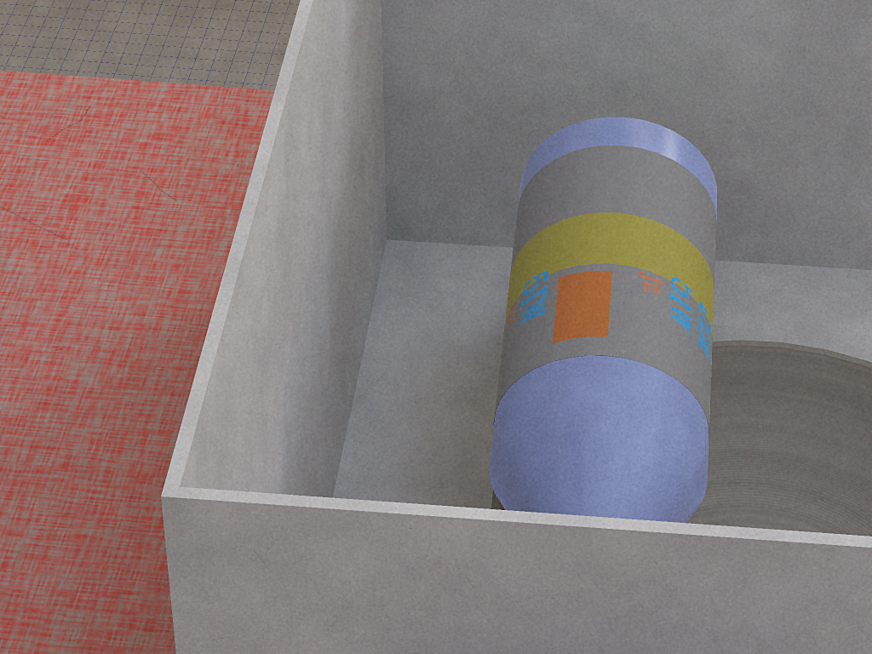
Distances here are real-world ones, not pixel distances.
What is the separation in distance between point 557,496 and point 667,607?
134 millimetres

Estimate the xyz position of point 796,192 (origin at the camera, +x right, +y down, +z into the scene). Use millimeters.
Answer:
(146, -54, 1108)

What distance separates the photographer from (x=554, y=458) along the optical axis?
0.844 meters

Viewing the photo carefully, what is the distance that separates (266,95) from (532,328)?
384 millimetres

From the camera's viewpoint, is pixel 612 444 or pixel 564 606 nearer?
pixel 564 606

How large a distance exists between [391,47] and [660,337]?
26.0cm

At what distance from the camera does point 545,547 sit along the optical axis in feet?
2.302

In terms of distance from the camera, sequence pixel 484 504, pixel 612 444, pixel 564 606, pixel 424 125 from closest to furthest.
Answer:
pixel 564 606, pixel 612 444, pixel 484 504, pixel 424 125

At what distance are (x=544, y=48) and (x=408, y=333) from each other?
0.126 m

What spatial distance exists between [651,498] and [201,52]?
75.37 inches

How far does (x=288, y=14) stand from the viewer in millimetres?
2759

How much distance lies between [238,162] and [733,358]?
28.1cm

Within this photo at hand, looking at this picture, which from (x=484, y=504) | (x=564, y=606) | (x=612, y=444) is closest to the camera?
(x=564, y=606)

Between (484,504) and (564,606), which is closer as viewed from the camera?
(564,606)

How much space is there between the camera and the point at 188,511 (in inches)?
27.87

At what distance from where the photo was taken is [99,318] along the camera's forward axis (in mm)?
1113

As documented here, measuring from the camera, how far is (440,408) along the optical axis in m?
1.063

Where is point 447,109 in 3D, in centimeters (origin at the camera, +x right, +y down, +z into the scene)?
(0.5, -8.7, 110.2)

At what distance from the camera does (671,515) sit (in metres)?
0.851

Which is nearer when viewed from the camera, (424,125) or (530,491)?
(530,491)

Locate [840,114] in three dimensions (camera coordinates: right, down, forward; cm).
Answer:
(16.0, -8.4, 108.2)

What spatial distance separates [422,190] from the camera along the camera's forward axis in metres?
1.129

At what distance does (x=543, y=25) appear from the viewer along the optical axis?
1072 mm
